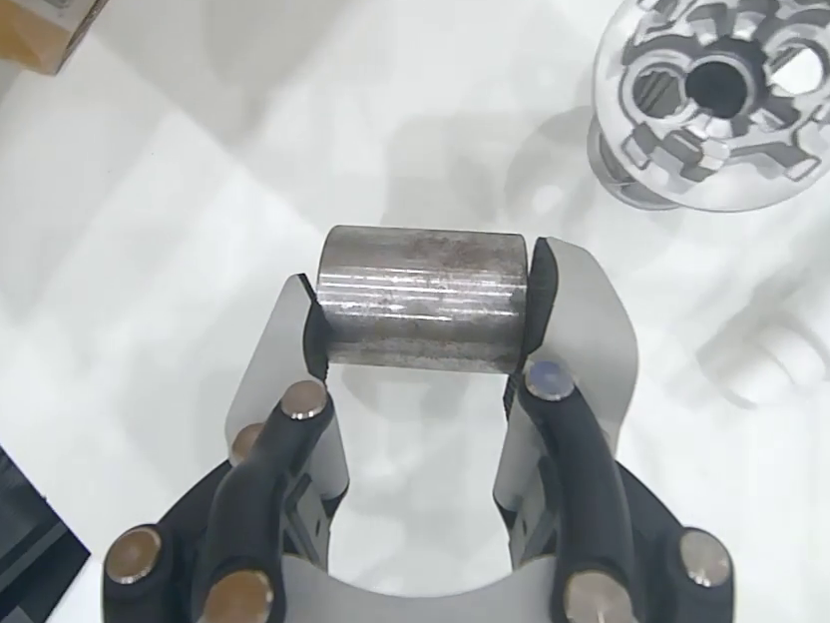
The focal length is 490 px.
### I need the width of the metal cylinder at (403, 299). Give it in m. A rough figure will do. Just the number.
0.03

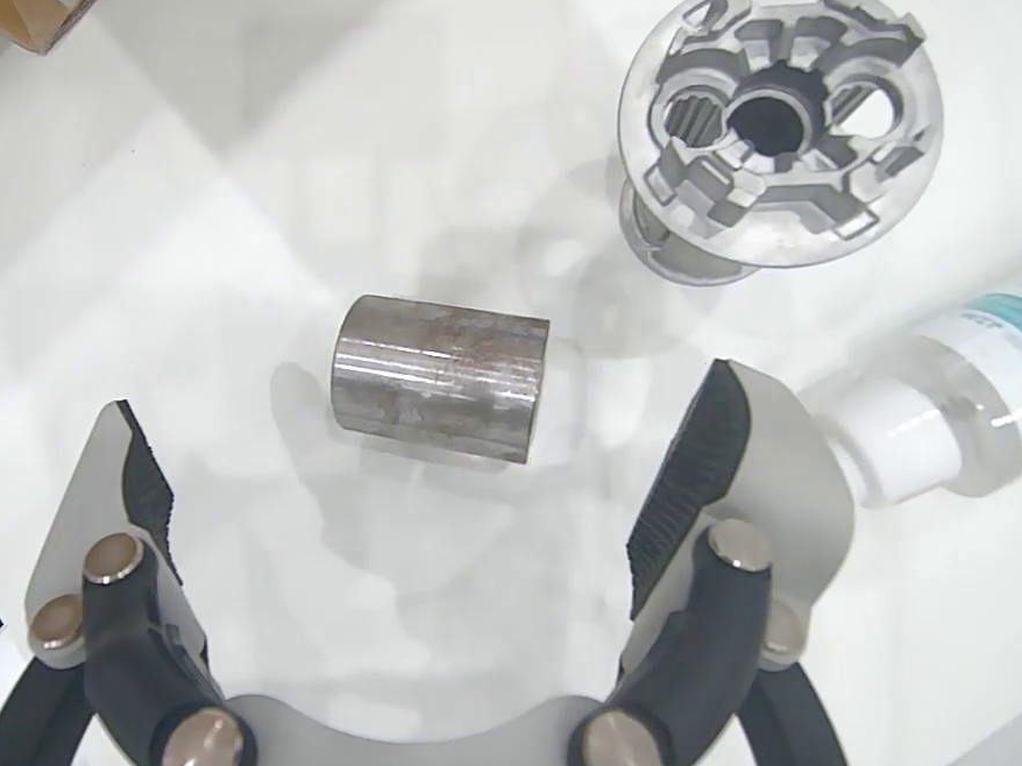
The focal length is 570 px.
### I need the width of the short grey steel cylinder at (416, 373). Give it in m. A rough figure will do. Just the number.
0.03

